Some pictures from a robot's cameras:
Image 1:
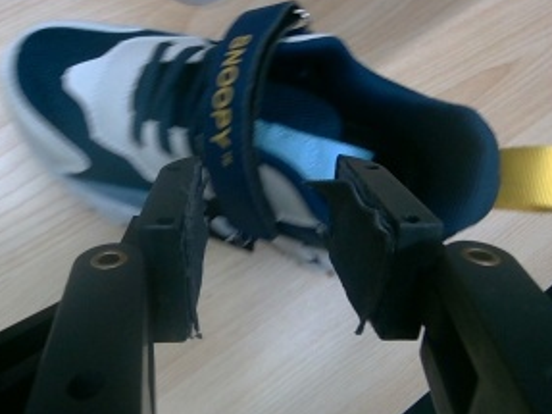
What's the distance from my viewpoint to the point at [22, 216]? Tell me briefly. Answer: 200 mm, roughly.
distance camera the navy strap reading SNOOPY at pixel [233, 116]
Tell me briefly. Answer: About 136 mm.
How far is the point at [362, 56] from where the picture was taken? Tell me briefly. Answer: 253 mm from the camera.
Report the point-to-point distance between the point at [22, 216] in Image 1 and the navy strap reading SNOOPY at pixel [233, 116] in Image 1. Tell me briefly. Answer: Somewhere around 135 mm.
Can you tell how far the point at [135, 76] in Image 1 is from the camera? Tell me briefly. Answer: Approximately 166 mm.
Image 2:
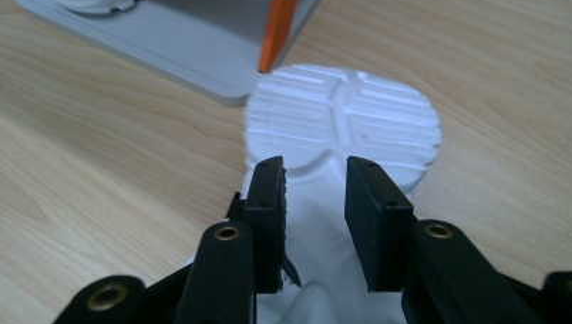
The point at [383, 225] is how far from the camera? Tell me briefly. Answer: 73 mm from the camera.
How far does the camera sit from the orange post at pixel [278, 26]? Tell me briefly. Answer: 217 mm or so.
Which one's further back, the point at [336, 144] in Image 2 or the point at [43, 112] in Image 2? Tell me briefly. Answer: I'd go with the point at [43, 112] in Image 2.
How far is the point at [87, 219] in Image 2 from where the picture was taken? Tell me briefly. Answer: It's 211 mm away.
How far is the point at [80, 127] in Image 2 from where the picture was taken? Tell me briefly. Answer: Looks like 236 mm.
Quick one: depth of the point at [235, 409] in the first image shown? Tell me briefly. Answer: That's 212 mm.
